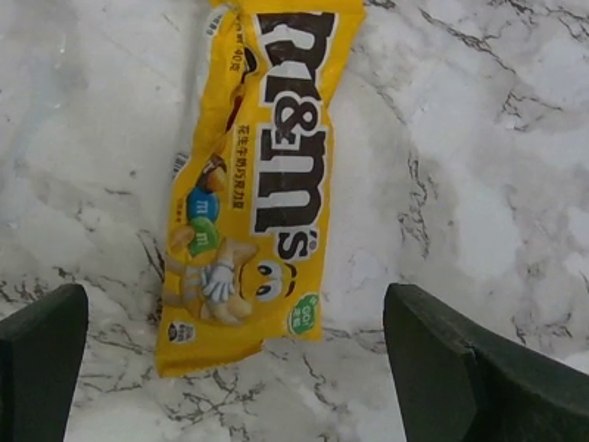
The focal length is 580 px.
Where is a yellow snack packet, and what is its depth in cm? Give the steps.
Pixel: (248, 223)
Edges: (177, 171), (329, 191)
Apparent size = √((329 − 177)² + (191 − 171)²) = 153 px
Real size ≈ 5.0 cm
Distance from the camera = focal length × real size / apparent size = 580 × 5.0 / 153 = 19.0 cm
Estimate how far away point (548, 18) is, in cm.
22.3
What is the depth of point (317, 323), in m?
0.208
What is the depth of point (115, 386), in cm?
20.8
